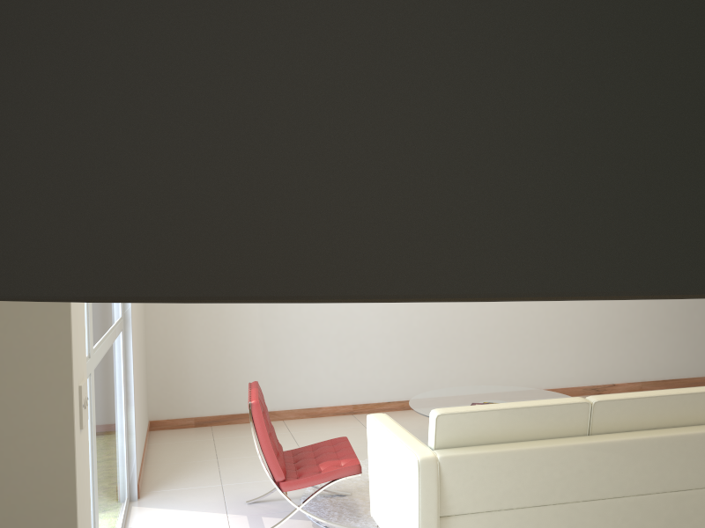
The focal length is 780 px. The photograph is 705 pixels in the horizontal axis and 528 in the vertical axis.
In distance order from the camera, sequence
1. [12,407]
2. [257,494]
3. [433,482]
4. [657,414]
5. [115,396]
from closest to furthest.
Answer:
[12,407], [433,482], [657,414], [115,396], [257,494]

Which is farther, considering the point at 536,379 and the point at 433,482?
the point at 536,379

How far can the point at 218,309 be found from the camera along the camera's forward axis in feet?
25.0

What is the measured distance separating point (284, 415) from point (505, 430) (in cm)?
430

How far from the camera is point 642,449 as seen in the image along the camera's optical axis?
3.81 meters

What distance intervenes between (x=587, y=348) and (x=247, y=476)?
166 inches

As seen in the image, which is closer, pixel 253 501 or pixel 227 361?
pixel 253 501

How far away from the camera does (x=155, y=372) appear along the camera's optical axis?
7484 millimetres

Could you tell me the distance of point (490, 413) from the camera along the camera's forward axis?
12.1 ft

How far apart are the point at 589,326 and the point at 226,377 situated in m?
3.86

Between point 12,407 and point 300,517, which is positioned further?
point 300,517

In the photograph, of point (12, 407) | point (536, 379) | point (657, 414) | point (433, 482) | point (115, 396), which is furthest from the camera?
point (536, 379)

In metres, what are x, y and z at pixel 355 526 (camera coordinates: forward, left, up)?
(4.79, -0.02, -1.58)

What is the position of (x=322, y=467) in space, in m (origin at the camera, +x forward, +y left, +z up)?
(4.82, 0.19, -1.24)

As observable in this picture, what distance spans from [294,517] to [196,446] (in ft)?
6.84

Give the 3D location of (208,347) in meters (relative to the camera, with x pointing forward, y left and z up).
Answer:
(7.59, 1.40, -0.81)

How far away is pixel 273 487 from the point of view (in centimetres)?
562

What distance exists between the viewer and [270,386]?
7.73 metres

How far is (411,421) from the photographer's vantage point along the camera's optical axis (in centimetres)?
750

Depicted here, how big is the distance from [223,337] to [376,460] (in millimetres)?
3602

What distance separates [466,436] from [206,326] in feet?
14.3

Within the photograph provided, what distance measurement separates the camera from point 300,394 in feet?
25.6

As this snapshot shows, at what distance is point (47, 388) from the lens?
5.80 ft
